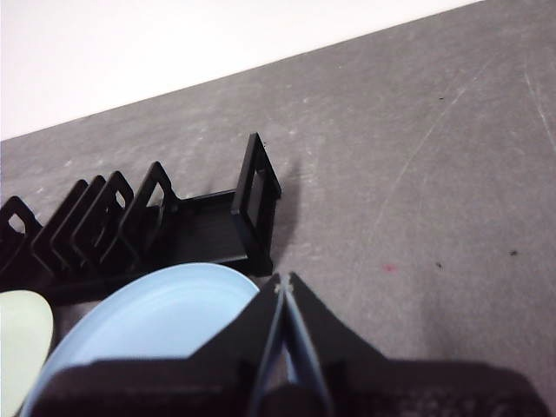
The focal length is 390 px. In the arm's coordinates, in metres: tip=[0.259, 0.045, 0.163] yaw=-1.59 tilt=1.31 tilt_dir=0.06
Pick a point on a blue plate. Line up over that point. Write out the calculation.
Blue plate: pixel (157, 317)
Spot straight below the gripper: below the image
Error right in the image ≈ -0.154 m
Error up in the image ≈ 0.125 m
Image right, in the arm's axes = (cos(yaw), sin(yaw)) = (cos(-1.59), sin(-1.59)) = (-0.019, -1.000)
Image up, in the arm's axes = (-sin(yaw), cos(yaw)) = (1.000, -0.019)
Move = error right × image right + error up × image up = -0.154 × (-0.019, -1.000) + 0.125 × (1.000, -0.019) = (0.128, 0.152) m
Goal = tip + move = (0.259, 0.045) + (0.128, 0.152) = (0.387, 0.197) m
Length of the move = √(0.128² + 0.152²) = 0.199 m
Lined up to begin with (within 0.02 m)? 0.199 ≥ 0.02, so no
